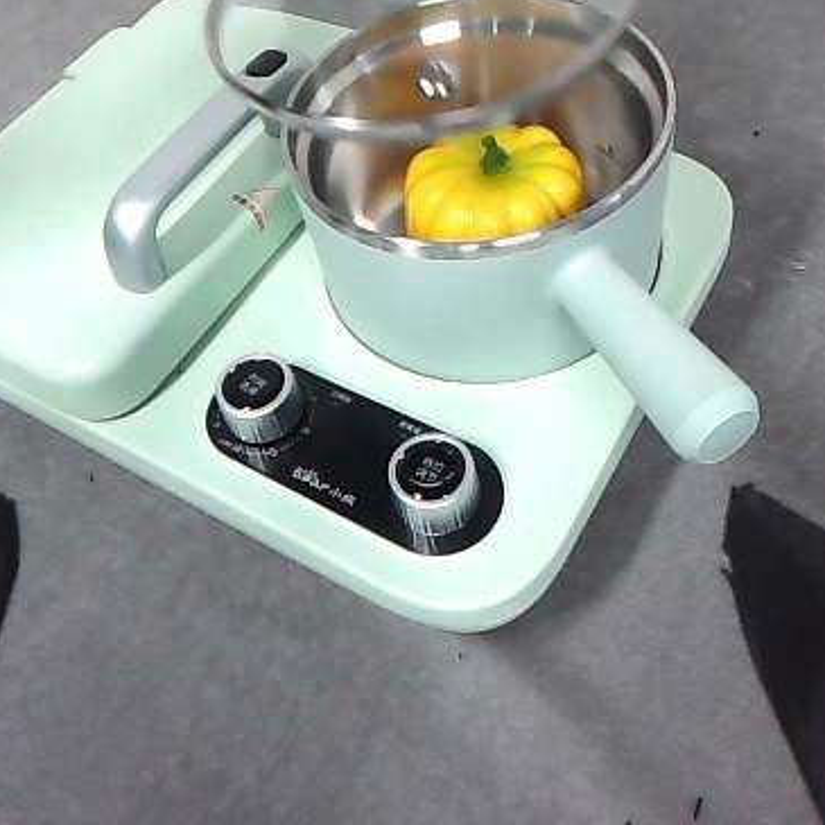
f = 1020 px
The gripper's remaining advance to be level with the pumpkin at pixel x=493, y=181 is 0.305 m.
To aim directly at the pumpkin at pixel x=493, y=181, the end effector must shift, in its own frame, down.
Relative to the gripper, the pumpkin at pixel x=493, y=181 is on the right.
